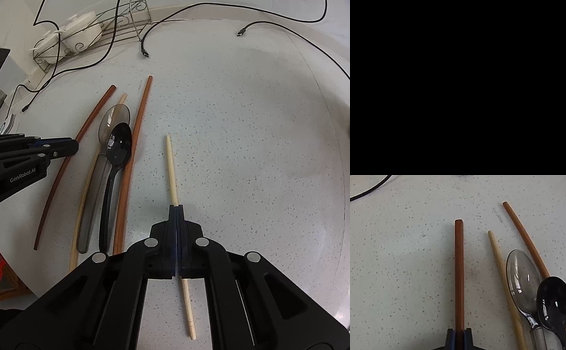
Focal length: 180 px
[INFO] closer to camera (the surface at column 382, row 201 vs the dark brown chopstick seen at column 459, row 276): dark brown chopstick seen at column 459, row 276
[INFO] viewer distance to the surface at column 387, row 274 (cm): 14.3
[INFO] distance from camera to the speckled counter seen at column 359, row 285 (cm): 13.9
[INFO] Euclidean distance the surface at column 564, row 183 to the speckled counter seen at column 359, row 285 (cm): 25.8
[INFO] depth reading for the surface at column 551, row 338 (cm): 12.2
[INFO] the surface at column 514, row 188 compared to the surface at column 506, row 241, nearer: surface at column 506, row 241
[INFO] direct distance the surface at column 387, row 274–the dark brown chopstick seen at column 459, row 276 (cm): 5.9
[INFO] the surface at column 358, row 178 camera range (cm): 19.5
